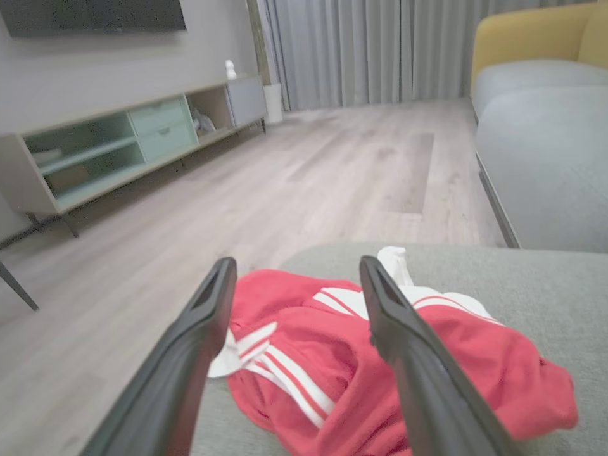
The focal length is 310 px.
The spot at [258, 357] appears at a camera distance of 0.203 metres.
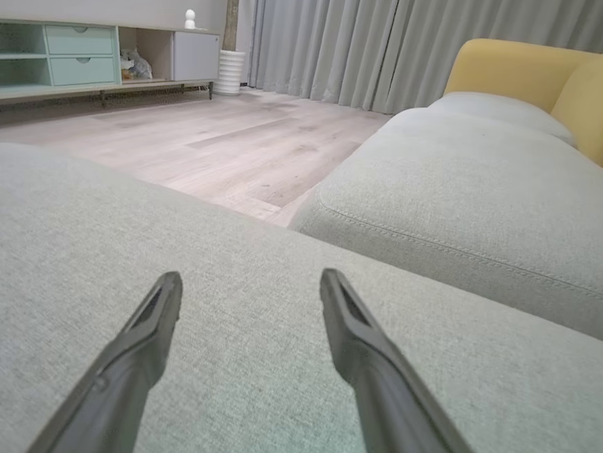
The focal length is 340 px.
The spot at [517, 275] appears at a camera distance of 0.412 metres.
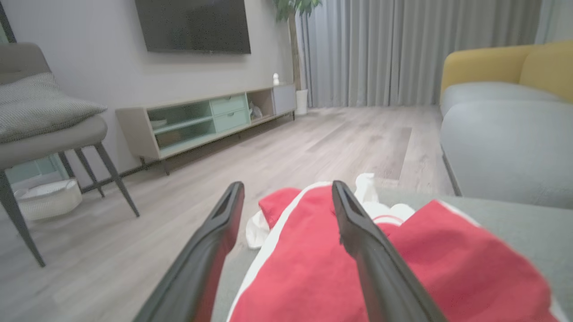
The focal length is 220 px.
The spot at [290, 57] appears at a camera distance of 3.338 metres.
